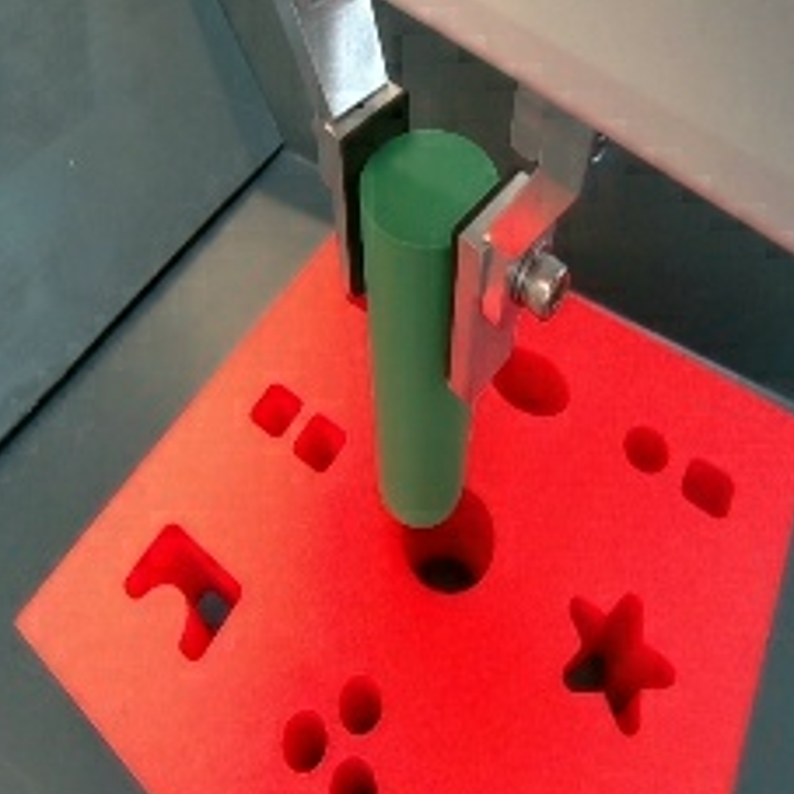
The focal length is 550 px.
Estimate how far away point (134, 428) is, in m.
0.304
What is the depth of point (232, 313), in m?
0.340
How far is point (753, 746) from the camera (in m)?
0.217
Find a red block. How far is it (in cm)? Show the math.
Location: (561, 673)
Edge pixels: (96, 522), (760, 662)
Apparent span = sqrt((760 - 96)^2 + (662 - 522)^2) = 679 px
Physical span: about 24.8 cm
Distance from the camera = focal length * physical span / apparent span = 550 * 24.8 / 679 = 20.1 cm
